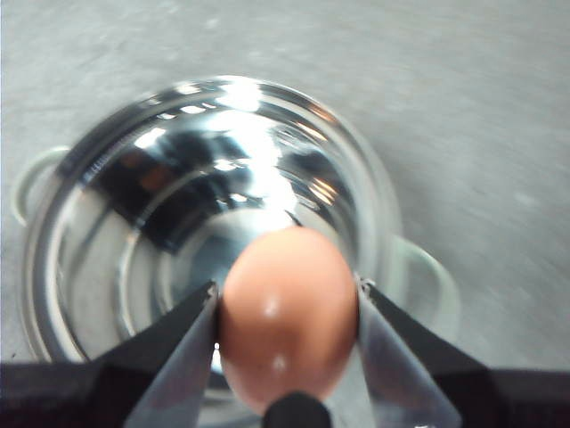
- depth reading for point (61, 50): 0.513 m
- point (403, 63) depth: 0.444 m
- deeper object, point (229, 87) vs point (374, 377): Point (229, 87)
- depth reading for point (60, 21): 0.536 m
